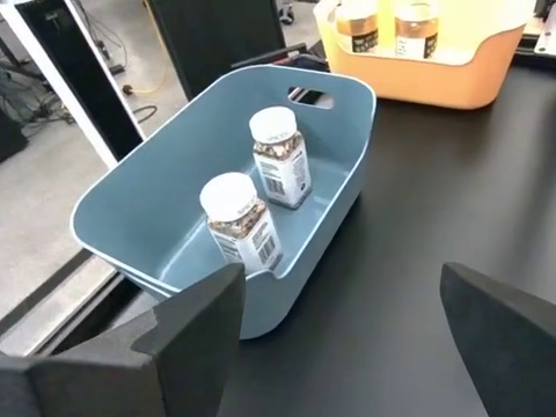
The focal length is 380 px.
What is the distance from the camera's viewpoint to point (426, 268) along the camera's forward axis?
1.157 feet

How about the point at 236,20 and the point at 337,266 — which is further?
the point at 236,20

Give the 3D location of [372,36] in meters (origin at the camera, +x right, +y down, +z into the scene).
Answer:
(0.135, -0.244, 0.523)

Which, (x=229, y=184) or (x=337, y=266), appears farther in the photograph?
(x=337, y=266)

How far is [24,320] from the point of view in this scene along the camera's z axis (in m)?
1.529

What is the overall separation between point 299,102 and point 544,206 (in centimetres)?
30.7

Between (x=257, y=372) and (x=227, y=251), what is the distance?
0.355 ft

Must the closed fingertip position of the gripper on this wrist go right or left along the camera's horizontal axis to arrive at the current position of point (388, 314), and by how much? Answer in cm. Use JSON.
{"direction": "right", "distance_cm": 8.0}

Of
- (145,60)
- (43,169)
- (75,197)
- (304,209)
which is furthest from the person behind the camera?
(145,60)

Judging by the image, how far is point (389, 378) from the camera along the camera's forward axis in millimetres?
295

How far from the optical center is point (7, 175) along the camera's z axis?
7.435 ft

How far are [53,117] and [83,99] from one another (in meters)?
1.713

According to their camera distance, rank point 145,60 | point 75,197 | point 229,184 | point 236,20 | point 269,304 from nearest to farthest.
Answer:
point 269,304 < point 229,184 < point 236,20 < point 75,197 < point 145,60

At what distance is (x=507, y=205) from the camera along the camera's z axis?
380mm

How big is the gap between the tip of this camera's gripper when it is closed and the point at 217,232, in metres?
0.232

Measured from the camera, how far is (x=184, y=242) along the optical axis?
428 mm

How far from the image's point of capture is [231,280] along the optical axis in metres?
0.092

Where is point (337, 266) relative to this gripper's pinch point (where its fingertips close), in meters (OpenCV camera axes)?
(0.041, 0.039, 0.267)

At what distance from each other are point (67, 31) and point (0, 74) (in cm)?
198.1

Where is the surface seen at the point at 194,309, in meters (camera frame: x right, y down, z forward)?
(-0.016, 0.020, 0.076)

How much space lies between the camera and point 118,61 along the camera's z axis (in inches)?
121.27

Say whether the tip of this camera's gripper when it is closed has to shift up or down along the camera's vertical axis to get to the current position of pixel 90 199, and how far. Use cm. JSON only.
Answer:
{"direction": "up", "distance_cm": 2.7}

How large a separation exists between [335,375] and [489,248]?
0.639ft

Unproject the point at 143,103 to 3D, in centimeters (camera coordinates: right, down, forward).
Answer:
(-89.4, -70.0, 259.0)

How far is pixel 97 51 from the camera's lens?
1203 mm

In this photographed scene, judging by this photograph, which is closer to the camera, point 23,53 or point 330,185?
point 330,185

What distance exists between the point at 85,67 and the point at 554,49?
1.200 m
